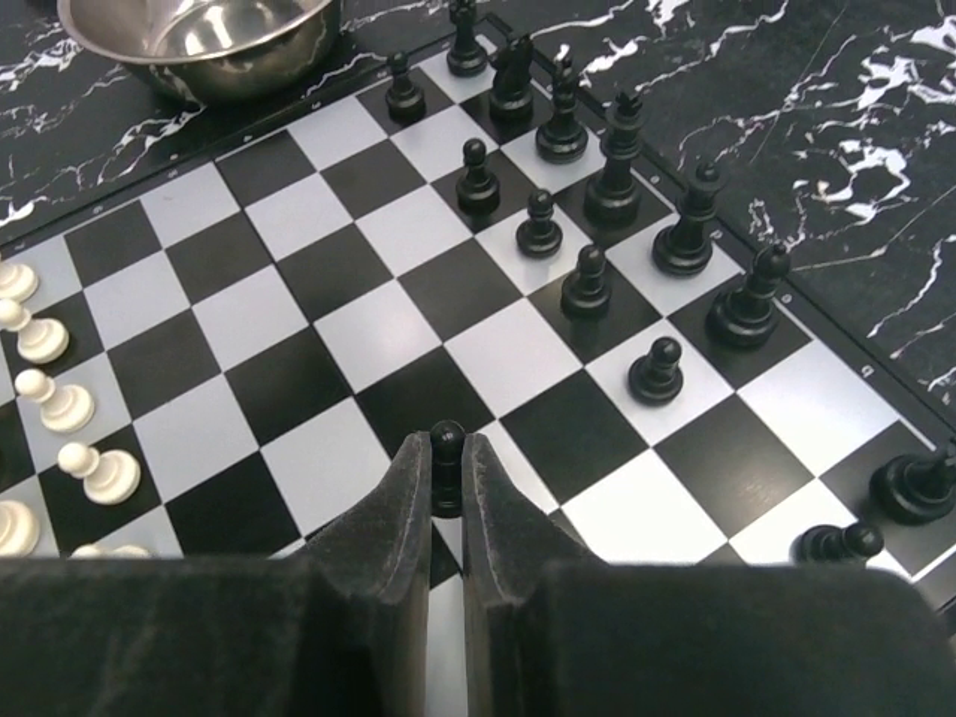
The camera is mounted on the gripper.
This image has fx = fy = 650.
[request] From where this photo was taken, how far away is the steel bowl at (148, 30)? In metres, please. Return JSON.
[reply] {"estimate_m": 0.321}
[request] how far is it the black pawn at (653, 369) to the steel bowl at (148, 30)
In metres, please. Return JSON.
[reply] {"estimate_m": 0.303}
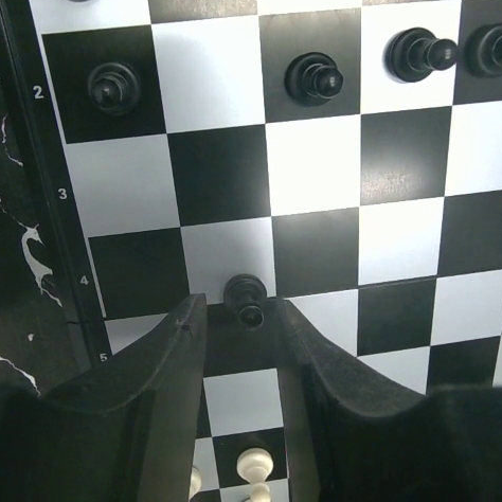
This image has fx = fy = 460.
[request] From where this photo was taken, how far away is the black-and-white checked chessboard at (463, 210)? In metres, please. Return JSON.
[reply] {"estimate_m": 0.168}
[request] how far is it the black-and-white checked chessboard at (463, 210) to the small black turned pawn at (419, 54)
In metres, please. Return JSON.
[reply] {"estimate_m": 0.061}
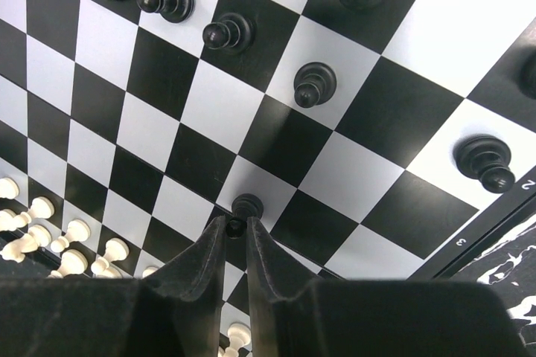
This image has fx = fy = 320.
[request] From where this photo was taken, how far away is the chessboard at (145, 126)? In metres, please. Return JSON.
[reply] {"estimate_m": 0.162}
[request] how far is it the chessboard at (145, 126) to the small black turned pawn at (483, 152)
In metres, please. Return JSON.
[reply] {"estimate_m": 0.141}
